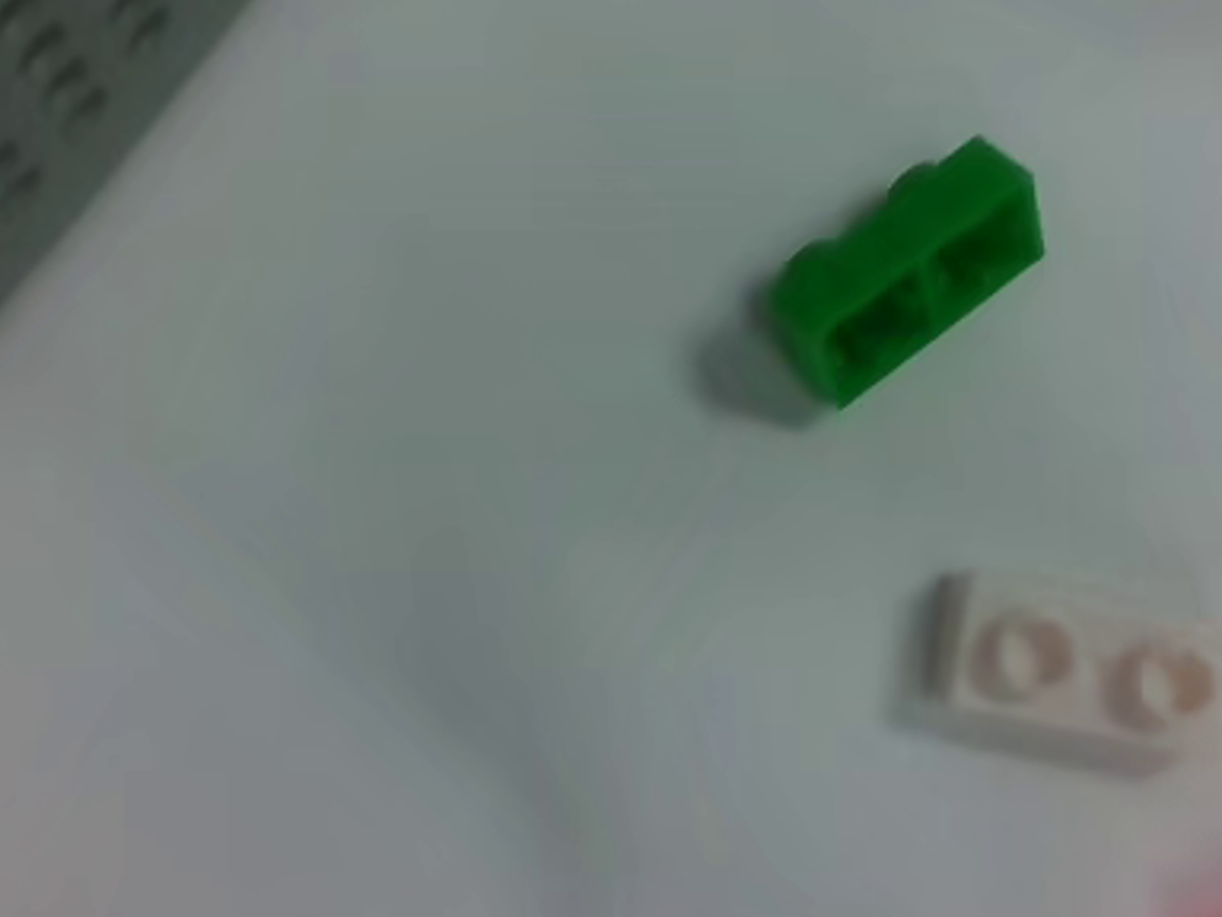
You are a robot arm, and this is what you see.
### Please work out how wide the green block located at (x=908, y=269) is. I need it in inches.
0.7 inches

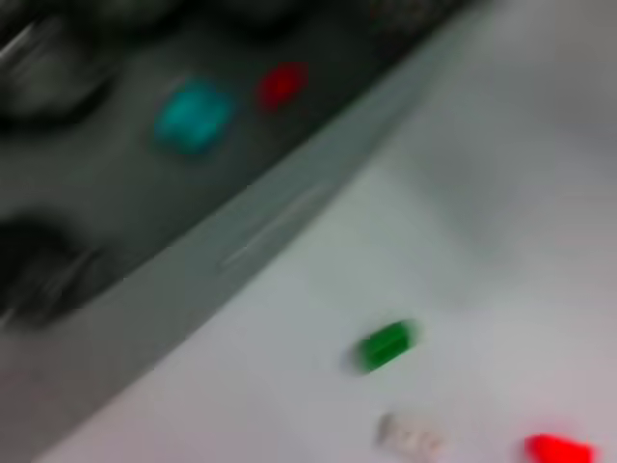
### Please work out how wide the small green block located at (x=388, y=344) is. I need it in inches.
0.7 inches

